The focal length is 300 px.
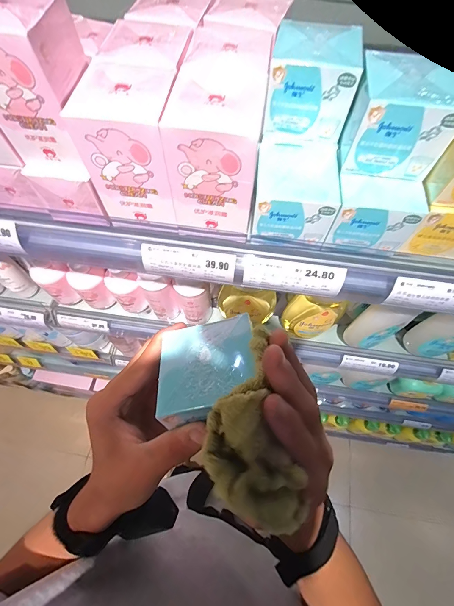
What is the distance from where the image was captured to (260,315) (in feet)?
1.451

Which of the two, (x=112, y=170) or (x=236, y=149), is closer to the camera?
(x=236, y=149)

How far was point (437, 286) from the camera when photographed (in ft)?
0.893

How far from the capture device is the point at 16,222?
28.9 centimetres

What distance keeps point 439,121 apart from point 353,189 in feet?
0.204

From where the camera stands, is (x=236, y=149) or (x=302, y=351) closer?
(x=236, y=149)

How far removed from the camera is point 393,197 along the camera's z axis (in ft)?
0.747

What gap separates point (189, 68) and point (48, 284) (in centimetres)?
36.5

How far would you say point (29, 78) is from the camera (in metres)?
0.178

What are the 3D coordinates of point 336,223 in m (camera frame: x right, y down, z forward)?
(0.088, -0.063, 0.240)

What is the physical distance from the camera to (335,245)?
26.2 cm

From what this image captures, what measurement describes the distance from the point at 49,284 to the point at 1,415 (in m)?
1.560

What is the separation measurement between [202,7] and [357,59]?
147 mm

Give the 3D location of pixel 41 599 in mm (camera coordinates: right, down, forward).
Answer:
(-142, 227, 231)

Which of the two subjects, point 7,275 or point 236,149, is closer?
point 236,149

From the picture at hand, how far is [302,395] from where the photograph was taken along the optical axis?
16.3cm

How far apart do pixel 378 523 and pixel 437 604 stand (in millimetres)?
590

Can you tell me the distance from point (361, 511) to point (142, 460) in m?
1.557

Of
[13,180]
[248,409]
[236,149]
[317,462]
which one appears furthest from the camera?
[13,180]

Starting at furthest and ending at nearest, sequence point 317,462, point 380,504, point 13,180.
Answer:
point 380,504 → point 13,180 → point 317,462

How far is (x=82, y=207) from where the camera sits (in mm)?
261

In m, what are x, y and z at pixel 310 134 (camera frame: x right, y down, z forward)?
(0.069, -0.139, 0.247)

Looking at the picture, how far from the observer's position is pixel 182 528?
35.4cm
